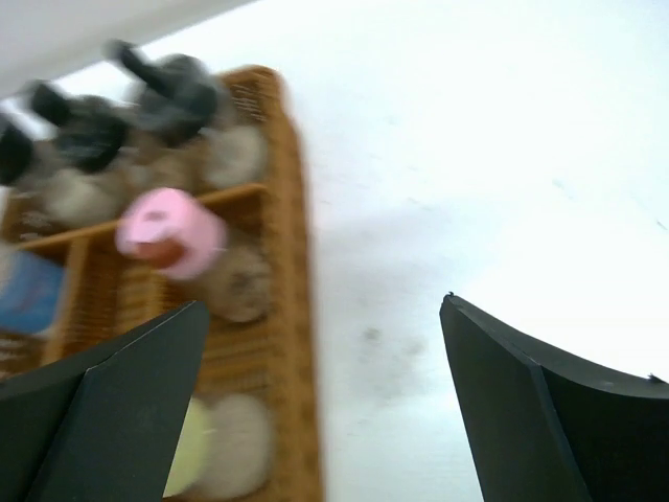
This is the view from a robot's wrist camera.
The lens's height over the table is 11.1 in.
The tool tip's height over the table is 5.8 in.
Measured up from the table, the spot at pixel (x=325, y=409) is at 0.0 in.
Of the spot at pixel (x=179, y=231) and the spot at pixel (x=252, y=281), the spot at pixel (x=179, y=231) is higher.
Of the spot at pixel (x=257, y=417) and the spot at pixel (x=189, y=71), the spot at pixel (x=189, y=71) is higher.
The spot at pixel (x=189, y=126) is 4.2 in above the table.
